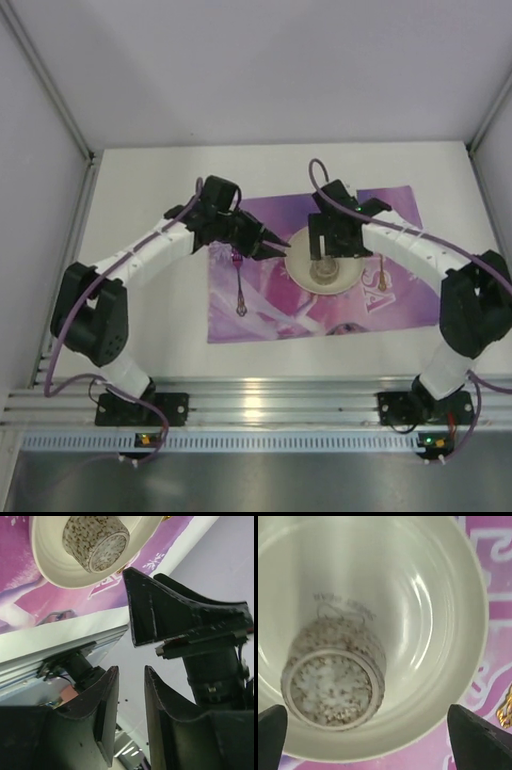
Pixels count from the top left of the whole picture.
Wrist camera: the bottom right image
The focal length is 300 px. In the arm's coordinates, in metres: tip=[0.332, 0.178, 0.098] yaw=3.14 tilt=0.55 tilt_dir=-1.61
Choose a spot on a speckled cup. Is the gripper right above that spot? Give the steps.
Speckled cup: at (333, 683)
Where the gripper would land: (366, 681)
Error right in the image ≈ -0.021 m
Error up in the image ≈ -0.002 m
Image right, in the arm's axes = (cos(yaw), sin(yaw)) = (cos(3.14), sin(3.14)) = (-1.000, 0.002)
Image up, in the arm's axes = (-sin(yaw), cos(yaw)) = (-0.002, -1.000)
Move = error right · image right + error up · image up = -0.021 · (-1.000, 0.002) + (-0.002) · (-0.002, -1.000) = (0.021, 0.002) m
Target = tip + move = (0.332, 0.178) + (0.021, 0.002) = (0.353, 0.180) m
Length of the move = √(0.021² + 0.002²) = 0.021 m
Lined up (within 0.02 m)? 0.021 ≥ 0.02, so no
